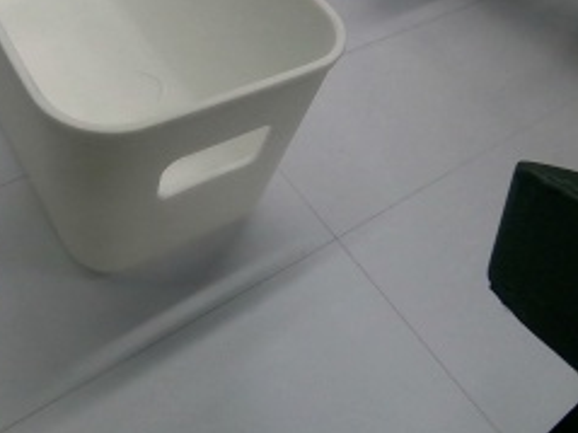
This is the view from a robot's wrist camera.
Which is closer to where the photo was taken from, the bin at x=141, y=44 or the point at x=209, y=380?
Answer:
The point at x=209, y=380
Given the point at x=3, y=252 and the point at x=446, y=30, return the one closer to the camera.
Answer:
The point at x=3, y=252
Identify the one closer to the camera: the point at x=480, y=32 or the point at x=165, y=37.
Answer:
The point at x=165, y=37
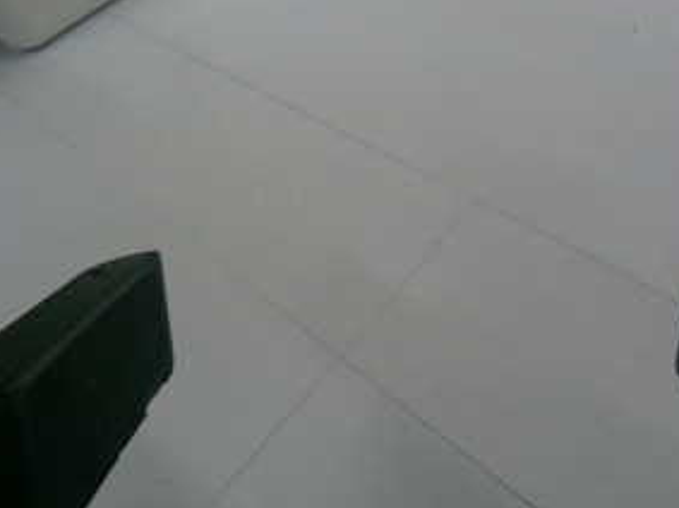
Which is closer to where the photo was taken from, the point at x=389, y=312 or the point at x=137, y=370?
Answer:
The point at x=137, y=370
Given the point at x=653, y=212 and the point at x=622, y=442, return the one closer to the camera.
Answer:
The point at x=622, y=442
